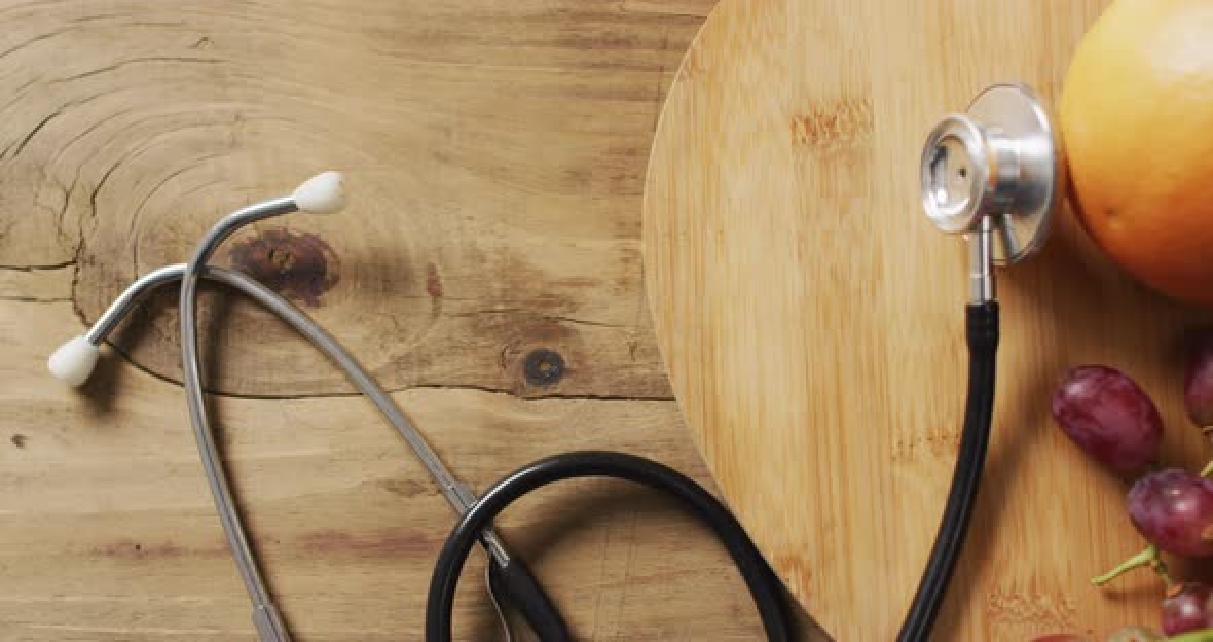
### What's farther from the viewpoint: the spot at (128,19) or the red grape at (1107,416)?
The spot at (128,19) is farther.

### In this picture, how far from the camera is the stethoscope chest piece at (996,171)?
Maybe 35.6 cm.

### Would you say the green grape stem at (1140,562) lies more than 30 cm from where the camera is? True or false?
True

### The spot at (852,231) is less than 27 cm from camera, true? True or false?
False

